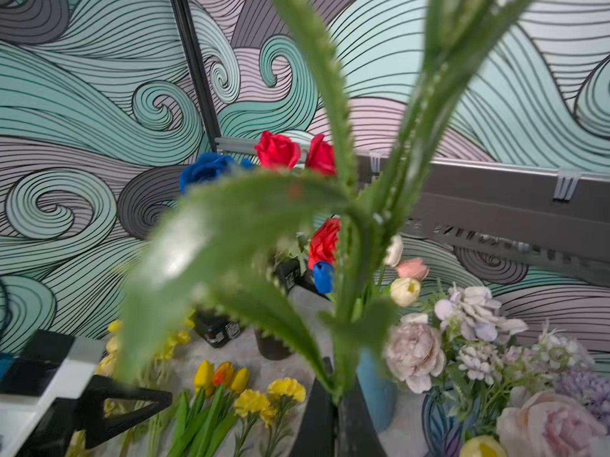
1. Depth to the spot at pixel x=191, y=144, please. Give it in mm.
The distance from the camera to the spot at pixel x=191, y=144 is 782 millimetres.
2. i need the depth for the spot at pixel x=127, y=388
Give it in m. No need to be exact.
Relative to the camera, the spot at pixel x=127, y=388 sits at a depth of 0.27 metres.
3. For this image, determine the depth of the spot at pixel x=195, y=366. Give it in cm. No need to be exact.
The spot at pixel x=195, y=366 is at a depth of 61 centimetres.
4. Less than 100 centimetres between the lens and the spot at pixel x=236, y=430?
Yes
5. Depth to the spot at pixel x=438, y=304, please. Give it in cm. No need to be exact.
The distance from the camera to the spot at pixel x=438, y=304 is 26 centimetres.
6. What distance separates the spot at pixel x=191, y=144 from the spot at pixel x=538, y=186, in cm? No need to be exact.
The Euclidean distance from the spot at pixel x=191, y=144 to the spot at pixel x=538, y=186 measures 81 centimetres.
